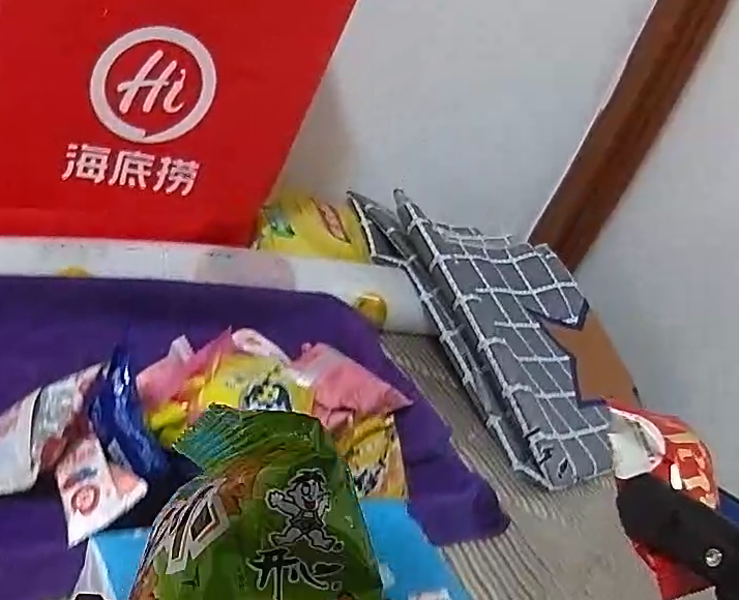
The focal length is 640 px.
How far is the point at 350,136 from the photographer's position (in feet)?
2.09

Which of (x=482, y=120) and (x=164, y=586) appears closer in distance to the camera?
(x=164, y=586)

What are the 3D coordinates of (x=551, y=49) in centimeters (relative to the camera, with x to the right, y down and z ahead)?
(21.7, -29.6, 68.0)

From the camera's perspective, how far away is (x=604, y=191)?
0.79m

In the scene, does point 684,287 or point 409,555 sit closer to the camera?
point 409,555

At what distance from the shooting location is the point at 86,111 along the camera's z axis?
384 millimetres

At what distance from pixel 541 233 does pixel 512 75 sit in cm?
24.0

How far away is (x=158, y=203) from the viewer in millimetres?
448

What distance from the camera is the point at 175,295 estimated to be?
0.42 meters

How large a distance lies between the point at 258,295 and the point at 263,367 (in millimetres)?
152

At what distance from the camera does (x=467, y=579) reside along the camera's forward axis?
0.35 metres

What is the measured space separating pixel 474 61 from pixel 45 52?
1.452 feet

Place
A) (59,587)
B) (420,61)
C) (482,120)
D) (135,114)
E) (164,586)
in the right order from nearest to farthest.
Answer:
(164,586) → (59,587) → (135,114) → (420,61) → (482,120)

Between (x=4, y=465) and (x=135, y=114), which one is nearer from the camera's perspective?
(x=4, y=465)

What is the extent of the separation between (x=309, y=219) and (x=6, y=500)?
39.5 centimetres

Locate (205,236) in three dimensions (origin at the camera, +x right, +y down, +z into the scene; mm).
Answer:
(-124, -51, 481)

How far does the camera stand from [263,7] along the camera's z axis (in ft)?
1.30

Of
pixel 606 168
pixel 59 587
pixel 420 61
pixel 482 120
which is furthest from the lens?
pixel 606 168

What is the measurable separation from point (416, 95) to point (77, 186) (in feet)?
1.20

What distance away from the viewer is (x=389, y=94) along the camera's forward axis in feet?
2.06

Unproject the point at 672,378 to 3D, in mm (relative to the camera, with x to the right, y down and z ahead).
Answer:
(372, 73, 713)

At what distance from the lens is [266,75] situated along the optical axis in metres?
0.43
